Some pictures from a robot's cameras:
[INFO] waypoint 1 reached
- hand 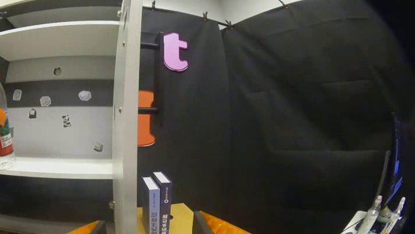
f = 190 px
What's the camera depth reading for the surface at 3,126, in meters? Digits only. 0.210
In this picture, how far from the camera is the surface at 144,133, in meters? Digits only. 0.848
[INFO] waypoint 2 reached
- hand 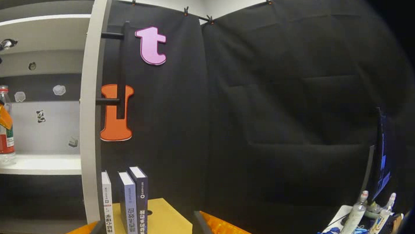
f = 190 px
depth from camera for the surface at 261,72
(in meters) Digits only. 0.973
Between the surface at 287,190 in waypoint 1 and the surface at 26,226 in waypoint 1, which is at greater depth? surface at 287,190 in waypoint 1
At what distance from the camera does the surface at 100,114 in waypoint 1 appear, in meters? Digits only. 0.624
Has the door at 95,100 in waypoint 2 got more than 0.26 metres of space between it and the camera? no
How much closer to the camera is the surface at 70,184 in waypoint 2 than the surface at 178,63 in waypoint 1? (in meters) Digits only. 0.423
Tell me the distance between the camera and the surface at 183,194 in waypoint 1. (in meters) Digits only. 0.956
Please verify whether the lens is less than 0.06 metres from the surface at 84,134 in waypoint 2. no
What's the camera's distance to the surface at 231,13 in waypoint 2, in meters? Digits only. 1.046
